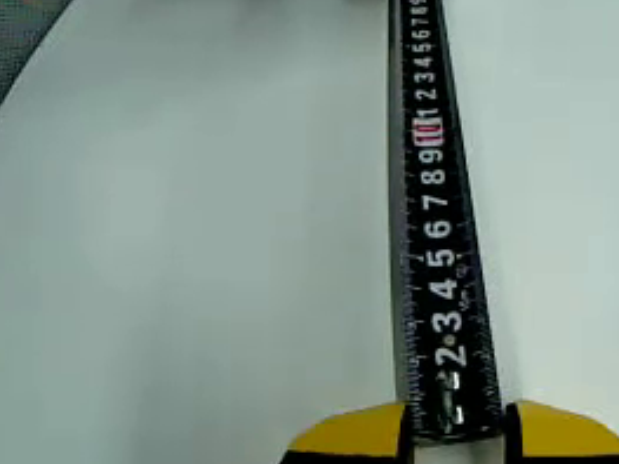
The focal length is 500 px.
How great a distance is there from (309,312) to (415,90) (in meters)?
0.090

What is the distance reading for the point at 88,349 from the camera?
0.173 meters

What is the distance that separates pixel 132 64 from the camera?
26.2cm

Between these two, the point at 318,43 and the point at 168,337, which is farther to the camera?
the point at 318,43

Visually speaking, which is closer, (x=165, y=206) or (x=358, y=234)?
(x=358, y=234)

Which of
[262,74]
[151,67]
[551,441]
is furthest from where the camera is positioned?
[151,67]

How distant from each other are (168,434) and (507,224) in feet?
0.436

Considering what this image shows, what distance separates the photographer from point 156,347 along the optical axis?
16.6cm

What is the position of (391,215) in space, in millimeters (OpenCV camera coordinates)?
(27, -5, 160)

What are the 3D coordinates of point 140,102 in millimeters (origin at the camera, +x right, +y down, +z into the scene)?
(-90, -61, 240)

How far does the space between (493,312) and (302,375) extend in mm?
61

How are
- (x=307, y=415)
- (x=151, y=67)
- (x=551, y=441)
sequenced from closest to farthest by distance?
(x=551, y=441)
(x=307, y=415)
(x=151, y=67)

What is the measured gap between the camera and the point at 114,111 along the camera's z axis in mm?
242

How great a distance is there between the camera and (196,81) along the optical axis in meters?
0.238

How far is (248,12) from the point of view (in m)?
0.264

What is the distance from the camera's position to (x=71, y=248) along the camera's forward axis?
0.655 ft

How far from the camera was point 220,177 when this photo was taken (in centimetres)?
19.9

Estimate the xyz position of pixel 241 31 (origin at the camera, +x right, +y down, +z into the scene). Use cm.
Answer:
(-4.1, -10.4, 25.3)

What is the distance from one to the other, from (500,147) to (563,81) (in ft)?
0.159

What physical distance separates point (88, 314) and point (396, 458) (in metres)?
0.140

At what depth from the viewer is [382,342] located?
0.148 meters

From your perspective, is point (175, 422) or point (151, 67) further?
point (151, 67)

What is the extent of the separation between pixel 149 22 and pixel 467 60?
20.2 cm
